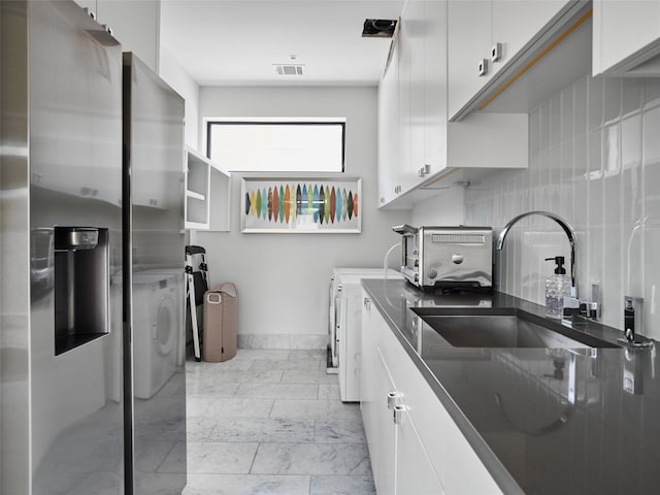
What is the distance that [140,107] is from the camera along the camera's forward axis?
55.9 inches

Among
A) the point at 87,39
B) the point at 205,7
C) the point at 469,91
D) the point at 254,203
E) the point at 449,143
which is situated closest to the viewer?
the point at 87,39

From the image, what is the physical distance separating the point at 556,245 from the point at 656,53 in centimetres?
99

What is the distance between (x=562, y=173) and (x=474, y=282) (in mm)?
697

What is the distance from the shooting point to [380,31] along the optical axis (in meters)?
3.14

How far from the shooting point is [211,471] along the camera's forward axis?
2.16 metres

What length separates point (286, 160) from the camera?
4621 millimetres

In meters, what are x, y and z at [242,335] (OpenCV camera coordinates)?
(-0.90, 0.91, 4.50)

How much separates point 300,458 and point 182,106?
1.82m

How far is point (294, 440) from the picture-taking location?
8.18ft

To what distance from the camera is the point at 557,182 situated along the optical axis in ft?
5.22

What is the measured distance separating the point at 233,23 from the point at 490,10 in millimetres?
2419

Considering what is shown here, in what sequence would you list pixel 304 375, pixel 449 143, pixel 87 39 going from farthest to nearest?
pixel 304 375 > pixel 449 143 > pixel 87 39

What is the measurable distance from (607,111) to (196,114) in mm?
3899

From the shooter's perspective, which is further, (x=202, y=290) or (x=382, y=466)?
(x=202, y=290)

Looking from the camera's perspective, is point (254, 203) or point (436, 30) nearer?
point (436, 30)

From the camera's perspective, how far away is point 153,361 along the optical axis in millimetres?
1532

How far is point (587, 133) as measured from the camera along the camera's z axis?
55.0 inches

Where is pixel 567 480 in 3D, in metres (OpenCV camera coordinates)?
(0.25, 0.24, 0.46)

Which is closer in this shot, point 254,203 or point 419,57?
point 419,57

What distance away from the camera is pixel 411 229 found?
8.04 feet

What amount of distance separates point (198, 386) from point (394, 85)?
271 centimetres

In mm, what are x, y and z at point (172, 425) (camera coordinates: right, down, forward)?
(-603, 682, 1677)
